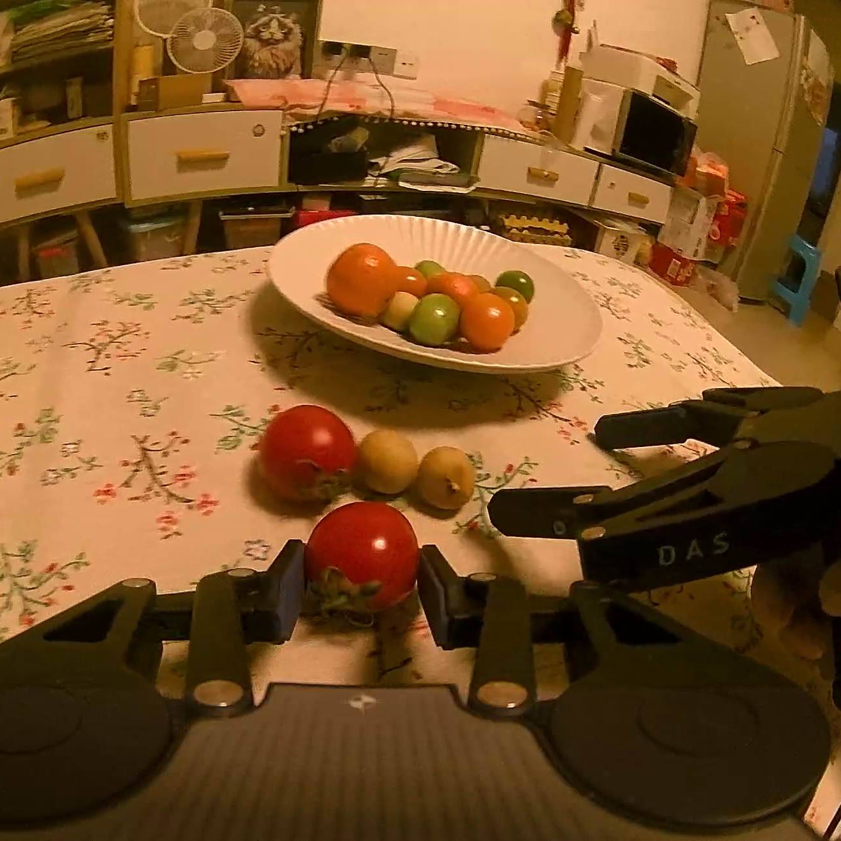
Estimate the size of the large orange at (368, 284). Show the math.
Real span ≈ 3.6 cm
Endpoints: (333, 262), (389, 298)
Span in pixels = sqrt((389 - 333)^2 + (298 - 262)^2) = 67 px
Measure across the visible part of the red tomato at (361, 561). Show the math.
Real span ≈ 3.4 cm
Endpoints: (361, 501), (361, 612)
Span in pixels = 612 - 501 = 111 px
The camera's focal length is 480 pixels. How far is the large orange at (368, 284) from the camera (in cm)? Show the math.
Depth = focal length * real span / span in pixels = 480 * 3.6 / 67 = 25.8 cm
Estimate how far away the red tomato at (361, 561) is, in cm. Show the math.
Depth = focal length * real span / span in pixels = 480 * 3.4 / 111 = 14.7 cm
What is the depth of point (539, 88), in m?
1.25
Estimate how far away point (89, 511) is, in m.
0.18
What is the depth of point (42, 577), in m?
0.15
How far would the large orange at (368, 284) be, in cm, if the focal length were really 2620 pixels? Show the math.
Depth = focal length * real span / span in pixels = 2620 * 3.6 / 67 = 140.8 cm
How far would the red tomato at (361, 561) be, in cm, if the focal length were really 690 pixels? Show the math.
Depth = focal length * real span / span in pixels = 690 * 3.4 / 111 = 21.1 cm
